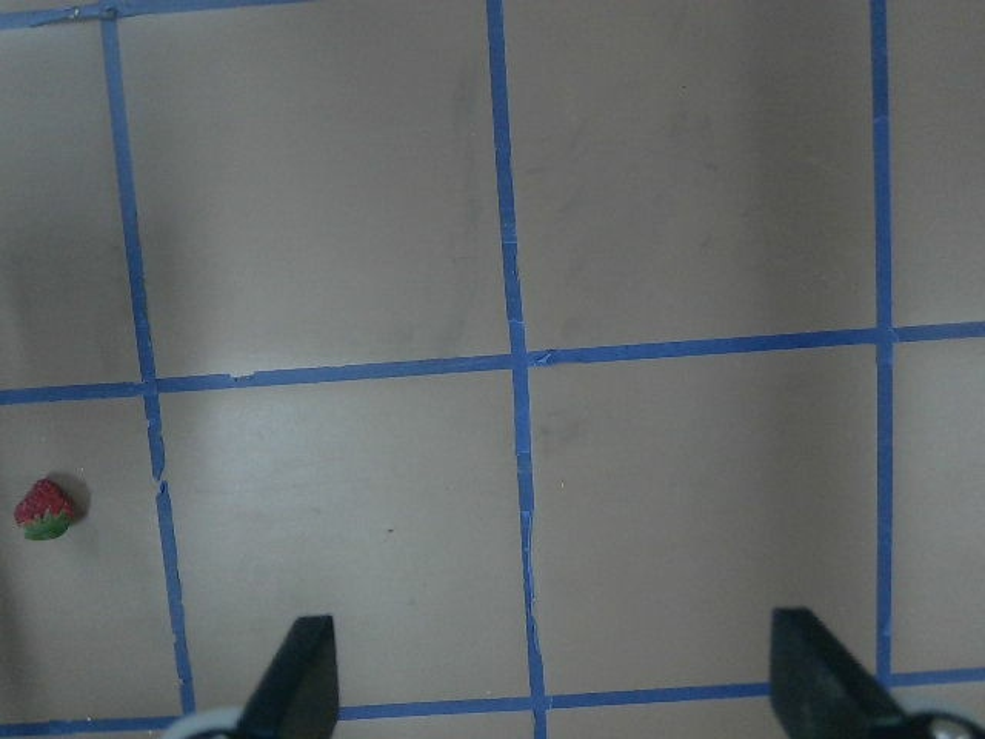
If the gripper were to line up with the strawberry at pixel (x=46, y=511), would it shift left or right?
left

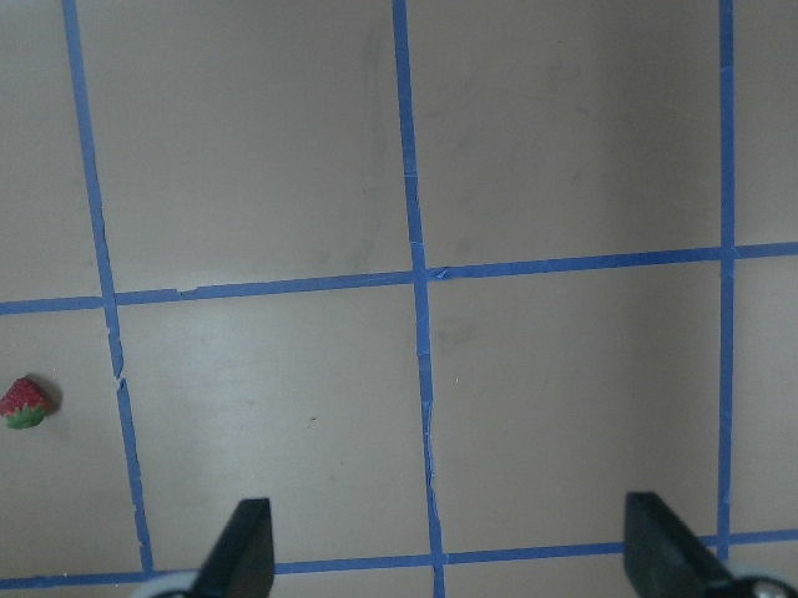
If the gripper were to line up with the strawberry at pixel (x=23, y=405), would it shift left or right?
left

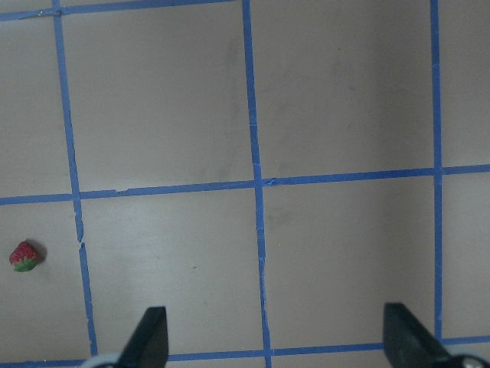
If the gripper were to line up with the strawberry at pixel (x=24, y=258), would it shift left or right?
left

